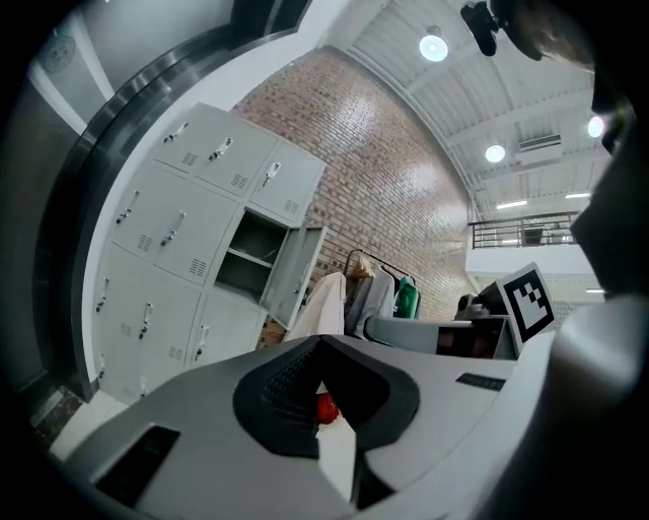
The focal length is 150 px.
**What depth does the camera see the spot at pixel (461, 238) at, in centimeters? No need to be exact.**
It's 343 centimeters away.

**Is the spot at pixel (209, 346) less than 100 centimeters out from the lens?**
Yep.

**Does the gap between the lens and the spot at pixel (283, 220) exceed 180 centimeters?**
Nope.

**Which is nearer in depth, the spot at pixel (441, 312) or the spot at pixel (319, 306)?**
The spot at pixel (319, 306) is closer to the camera.

